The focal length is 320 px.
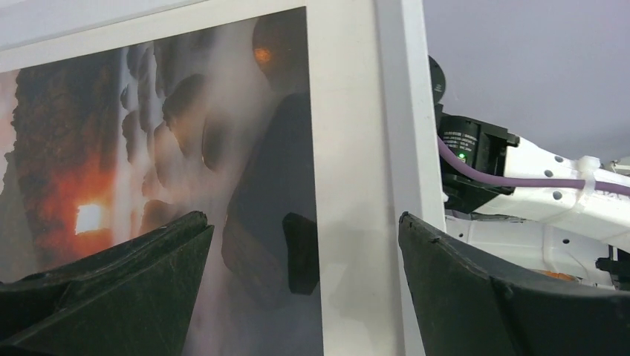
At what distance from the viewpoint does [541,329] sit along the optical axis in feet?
0.178

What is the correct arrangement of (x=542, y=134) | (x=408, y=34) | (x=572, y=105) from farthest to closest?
(x=542, y=134), (x=572, y=105), (x=408, y=34)

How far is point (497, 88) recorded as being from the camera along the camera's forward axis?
23.11 inches

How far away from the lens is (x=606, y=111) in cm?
52.8

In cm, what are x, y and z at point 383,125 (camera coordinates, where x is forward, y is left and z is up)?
(19.8, -4.3, 3.5)

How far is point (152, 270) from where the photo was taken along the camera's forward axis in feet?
0.317

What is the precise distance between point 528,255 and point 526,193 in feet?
0.499

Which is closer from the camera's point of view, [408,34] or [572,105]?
[408,34]

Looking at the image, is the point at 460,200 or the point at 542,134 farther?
the point at 542,134

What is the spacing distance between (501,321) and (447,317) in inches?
1.15

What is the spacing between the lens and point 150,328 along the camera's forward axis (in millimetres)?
96

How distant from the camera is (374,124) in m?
0.200

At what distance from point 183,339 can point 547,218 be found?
304 mm

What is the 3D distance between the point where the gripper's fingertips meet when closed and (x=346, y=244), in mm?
55

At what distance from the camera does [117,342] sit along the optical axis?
0.263 feet

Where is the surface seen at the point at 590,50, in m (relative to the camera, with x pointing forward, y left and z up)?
(0.474, -0.414, 0.197)

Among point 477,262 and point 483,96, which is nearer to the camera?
point 477,262

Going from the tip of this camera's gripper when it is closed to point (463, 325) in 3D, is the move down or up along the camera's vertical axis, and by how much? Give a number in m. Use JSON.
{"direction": "down", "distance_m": 0.020}

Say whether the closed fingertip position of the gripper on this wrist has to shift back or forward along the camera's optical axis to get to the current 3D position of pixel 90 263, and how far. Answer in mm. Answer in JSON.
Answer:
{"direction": "back", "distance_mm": 65}

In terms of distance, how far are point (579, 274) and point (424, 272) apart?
346mm

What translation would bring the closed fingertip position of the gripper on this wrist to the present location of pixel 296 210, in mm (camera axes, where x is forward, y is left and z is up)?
(52, 5, -1)

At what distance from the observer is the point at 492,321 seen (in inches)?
2.71

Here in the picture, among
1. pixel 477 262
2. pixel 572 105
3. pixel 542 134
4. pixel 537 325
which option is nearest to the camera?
pixel 537 325

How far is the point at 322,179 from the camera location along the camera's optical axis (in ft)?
0.658

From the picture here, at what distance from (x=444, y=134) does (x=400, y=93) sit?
97mm

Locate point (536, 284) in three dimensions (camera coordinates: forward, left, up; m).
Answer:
(0.067, -0.047, -0.022)

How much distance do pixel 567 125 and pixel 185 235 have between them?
69.4cm
